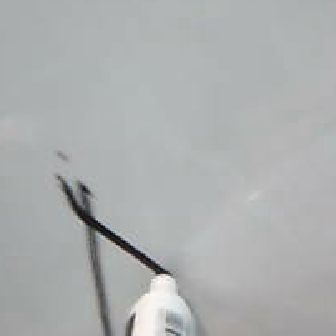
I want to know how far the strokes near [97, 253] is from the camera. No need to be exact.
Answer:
around 0.21m
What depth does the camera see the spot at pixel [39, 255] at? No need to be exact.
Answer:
around 0.22m
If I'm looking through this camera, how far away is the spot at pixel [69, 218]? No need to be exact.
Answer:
around 0.21m
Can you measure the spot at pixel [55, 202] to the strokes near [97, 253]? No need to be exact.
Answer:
around 0.02m
